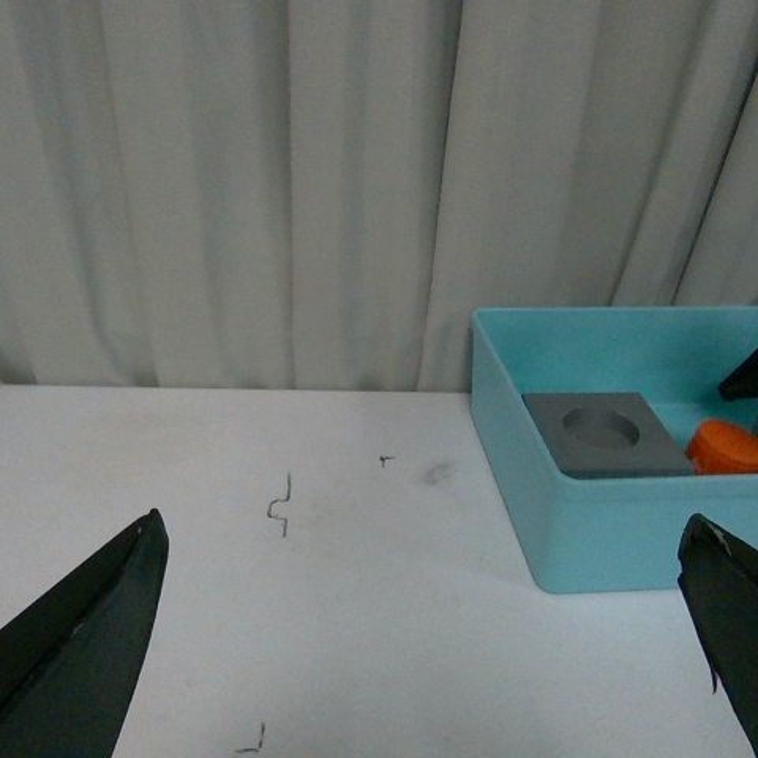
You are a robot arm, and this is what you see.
Prompt: How far apart are the fingertips and the orange cylinder at pixel (724,449)? Answer in a sentence.
Response: The orange cylinder at pixel (724,449) is 410 mm away.

Prompt: How far apart are the fingertips and the box at pixel (594,536)? Answer in a sentence.
Response: The box at pixel (594,536) is 314 mm away.

